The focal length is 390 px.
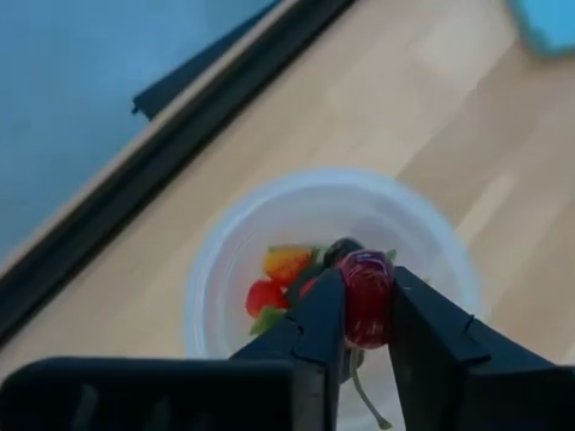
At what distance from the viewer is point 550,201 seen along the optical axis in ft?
0.78

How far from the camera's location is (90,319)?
224 millimetres

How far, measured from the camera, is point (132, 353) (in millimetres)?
219

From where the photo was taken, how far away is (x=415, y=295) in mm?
82

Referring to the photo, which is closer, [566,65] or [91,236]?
[91,236]

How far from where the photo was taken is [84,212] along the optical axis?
0.744 ft

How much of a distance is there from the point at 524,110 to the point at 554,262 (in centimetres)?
10.6

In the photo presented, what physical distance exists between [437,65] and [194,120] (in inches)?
6.66

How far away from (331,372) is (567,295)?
9.06 inches

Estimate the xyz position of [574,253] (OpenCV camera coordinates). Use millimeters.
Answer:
(184, 24, 231)

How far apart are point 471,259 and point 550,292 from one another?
0.177 feet

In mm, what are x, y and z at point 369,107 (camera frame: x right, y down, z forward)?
(55, -72, 254)

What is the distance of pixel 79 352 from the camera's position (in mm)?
220

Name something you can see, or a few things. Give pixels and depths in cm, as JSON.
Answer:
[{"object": "red berry", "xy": [368, 278], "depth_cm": 9.0}]

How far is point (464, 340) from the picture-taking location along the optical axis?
62 mm

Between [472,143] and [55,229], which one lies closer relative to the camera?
[55,229]

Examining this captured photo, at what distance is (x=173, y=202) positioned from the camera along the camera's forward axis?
23.9cm
